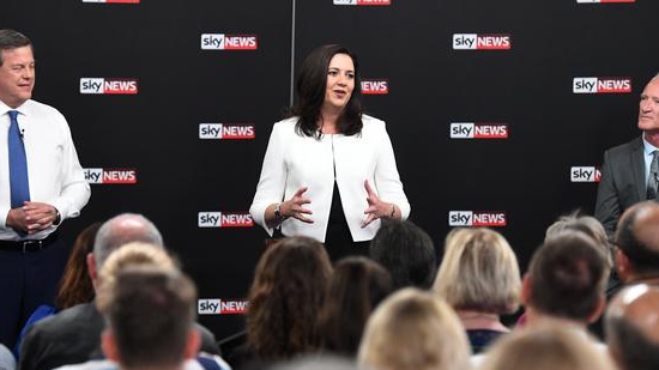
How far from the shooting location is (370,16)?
1525 cm

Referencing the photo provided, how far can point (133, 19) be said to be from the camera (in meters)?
15.0

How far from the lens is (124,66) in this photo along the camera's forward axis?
15.0m

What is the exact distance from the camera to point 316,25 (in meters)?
15.2

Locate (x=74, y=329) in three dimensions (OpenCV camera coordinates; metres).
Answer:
(-0.84, 0.48, 8.30)

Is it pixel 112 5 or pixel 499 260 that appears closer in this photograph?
pixel 499 260

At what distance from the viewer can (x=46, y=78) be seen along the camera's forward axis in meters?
14.9

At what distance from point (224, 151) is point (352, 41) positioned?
3.36 feet

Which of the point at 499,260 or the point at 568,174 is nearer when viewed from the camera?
the point at 499,260

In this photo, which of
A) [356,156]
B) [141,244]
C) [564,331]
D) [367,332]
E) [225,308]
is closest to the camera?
[564,331]

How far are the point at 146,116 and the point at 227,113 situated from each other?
482 mm

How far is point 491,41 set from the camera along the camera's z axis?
15.3 metres

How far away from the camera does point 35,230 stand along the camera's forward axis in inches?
492

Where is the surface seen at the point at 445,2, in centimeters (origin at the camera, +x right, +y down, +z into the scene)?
(70, -111, 1533)

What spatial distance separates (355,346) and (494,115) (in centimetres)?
851

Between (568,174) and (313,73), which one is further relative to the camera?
(568,174)

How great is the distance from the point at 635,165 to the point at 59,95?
11.2 ft

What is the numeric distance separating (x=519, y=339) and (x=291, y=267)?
3.93 metres

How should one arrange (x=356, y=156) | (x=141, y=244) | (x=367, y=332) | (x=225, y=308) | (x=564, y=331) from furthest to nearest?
(x=225, y=308) > (x=356, y=156) > (x=141, y=244) > (x=367, y=332) > (x=564, y=331)

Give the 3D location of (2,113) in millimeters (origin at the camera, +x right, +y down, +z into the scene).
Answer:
(-1677, -369, 12931)

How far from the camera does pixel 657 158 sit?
1434cm

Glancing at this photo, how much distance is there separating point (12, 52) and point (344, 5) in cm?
293

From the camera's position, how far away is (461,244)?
27.7 ft
